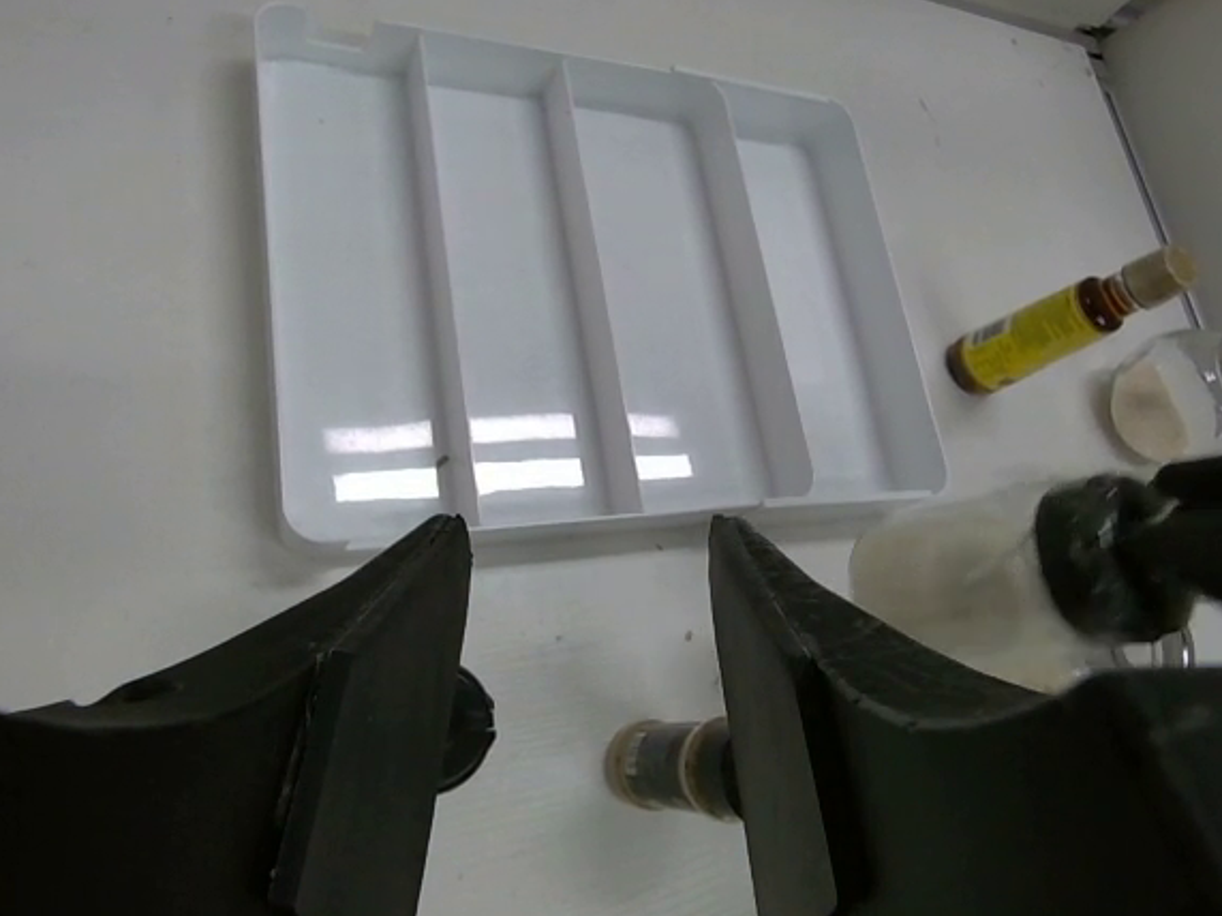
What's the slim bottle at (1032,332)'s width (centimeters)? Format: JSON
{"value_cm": 3.7}
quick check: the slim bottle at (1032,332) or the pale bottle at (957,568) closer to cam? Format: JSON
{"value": "pale bottle"}
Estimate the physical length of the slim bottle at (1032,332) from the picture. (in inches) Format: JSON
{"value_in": 6.1}
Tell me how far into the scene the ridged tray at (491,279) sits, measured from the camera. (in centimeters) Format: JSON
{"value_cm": 43.7}
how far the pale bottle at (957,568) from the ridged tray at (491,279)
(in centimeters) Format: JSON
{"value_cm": 26.5}
